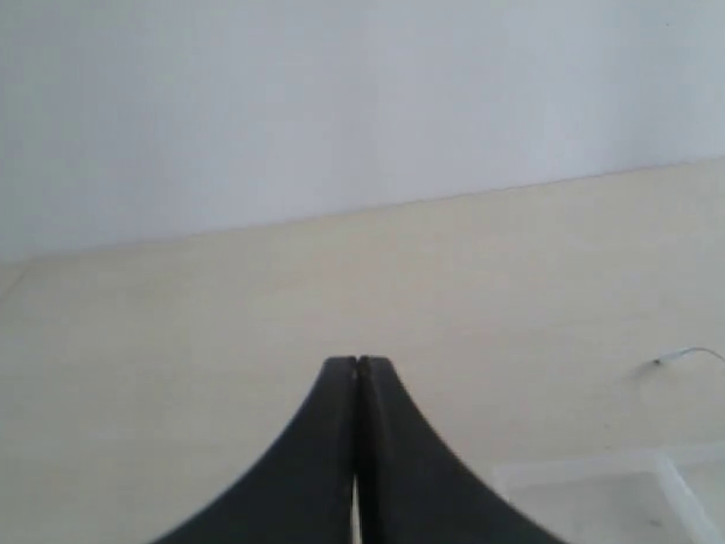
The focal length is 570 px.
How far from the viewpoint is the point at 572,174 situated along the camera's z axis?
27.40 inches

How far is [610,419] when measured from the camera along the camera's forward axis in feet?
1.23

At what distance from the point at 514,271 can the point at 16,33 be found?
1.778 feet

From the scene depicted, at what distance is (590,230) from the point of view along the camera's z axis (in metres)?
0.59

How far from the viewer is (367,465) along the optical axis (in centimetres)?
9.1

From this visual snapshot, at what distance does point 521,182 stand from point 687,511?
448mm

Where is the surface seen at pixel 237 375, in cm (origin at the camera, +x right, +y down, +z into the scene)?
(-9.9, 8.2, 46.0)

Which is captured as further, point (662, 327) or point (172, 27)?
point (172, 27)

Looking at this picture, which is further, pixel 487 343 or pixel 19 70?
pixel 19 70

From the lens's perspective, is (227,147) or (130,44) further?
(227,147)

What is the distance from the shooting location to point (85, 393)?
0.47m

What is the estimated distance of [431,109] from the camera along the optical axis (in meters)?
0.64

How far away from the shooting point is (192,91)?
609 mm

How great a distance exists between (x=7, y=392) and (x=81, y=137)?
0.945 feet

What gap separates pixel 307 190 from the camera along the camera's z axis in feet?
2.24

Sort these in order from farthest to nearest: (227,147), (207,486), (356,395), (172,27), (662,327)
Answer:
1. (227,147)
2. (172,27)
3. (662,327)
4. (207,486)
5. (356,395)

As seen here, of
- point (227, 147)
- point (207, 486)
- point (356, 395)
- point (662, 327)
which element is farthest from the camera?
point (227, 147)

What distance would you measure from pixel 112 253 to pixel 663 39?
669 millimetres

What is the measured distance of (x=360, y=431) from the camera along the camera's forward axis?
97 millimetres

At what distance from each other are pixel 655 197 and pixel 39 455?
62.2 cm

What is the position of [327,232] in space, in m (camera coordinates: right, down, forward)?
(-0.040, -0.045, 0.659)

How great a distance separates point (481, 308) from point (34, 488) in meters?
0.35

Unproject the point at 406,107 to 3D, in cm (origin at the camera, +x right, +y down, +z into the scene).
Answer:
(5.0, -18.4, 63.8)
